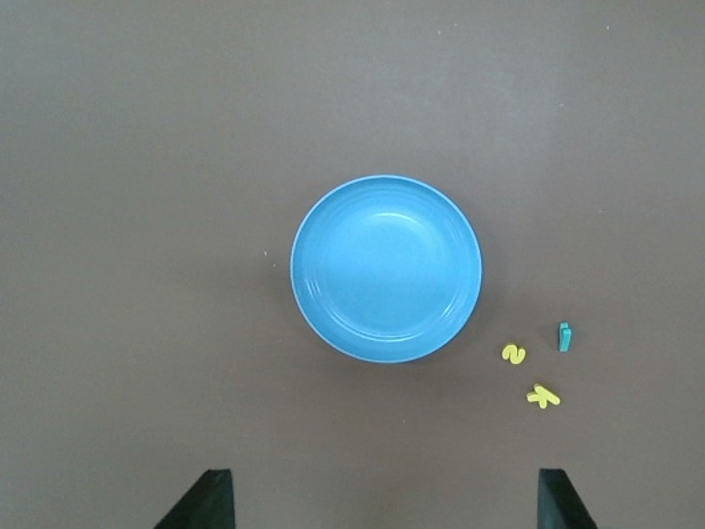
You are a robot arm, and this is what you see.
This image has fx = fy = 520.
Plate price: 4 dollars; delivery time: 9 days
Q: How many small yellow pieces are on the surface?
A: There are two small yellow pieces.
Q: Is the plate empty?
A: Yes, there is nothing on the plate.
Q: Quick check: the empty blue plate at pixel <384, 268> wider than 8.3cm? True or false?
A: true
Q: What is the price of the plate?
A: The plate costs 4 dollars.
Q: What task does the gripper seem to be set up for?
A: Putting small pieces on a plate
